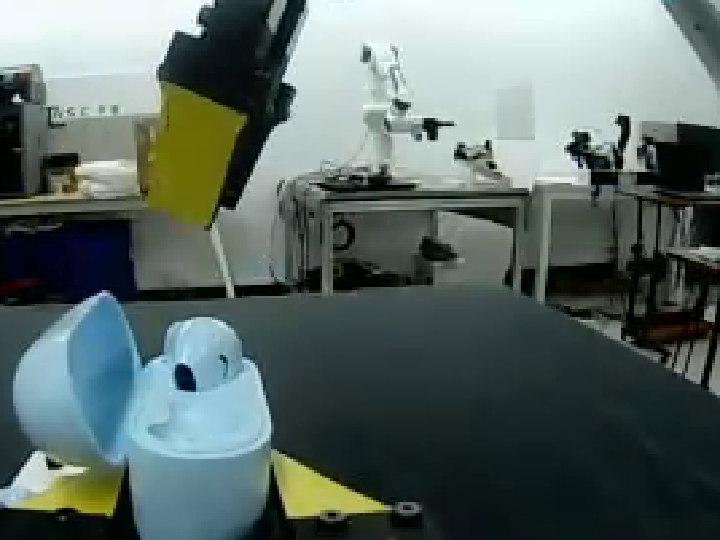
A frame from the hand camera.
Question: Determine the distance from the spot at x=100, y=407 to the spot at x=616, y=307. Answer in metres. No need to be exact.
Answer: roughly 3.7 metres

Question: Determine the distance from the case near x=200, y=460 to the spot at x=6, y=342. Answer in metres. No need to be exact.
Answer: roughly 0.5 metres

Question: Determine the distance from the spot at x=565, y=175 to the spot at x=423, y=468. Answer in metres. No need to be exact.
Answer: roughly 3.1 metres

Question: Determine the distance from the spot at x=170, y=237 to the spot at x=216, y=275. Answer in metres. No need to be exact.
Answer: roughly 0.3 metres

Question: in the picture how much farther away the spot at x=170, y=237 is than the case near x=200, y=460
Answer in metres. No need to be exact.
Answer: roughly 2.9 metres

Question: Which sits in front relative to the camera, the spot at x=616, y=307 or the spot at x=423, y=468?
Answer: the spot at x=423, y=468

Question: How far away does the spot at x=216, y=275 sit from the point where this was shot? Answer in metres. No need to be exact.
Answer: roughly 3.1 metres

